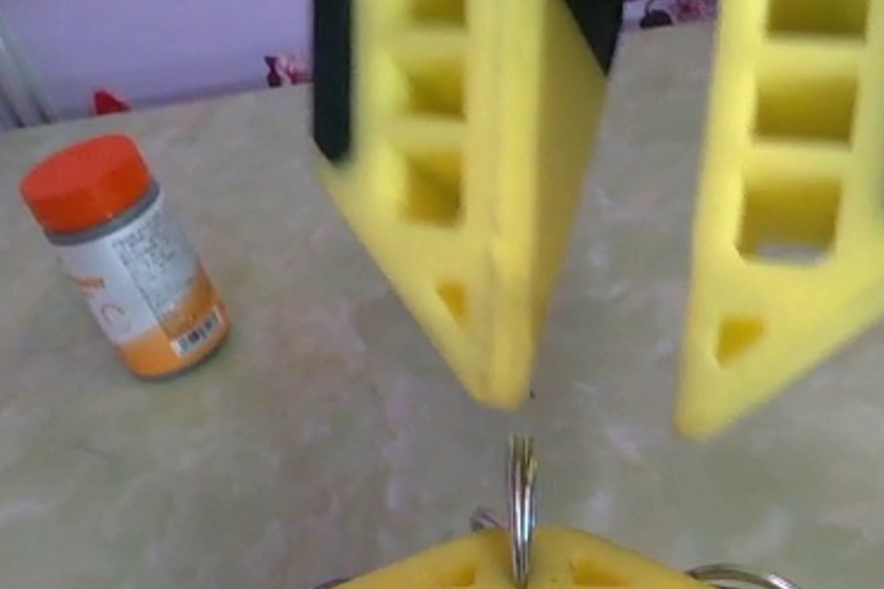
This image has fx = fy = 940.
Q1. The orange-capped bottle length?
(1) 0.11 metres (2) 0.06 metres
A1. (1)

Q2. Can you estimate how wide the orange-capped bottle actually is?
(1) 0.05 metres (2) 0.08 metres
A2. (1)

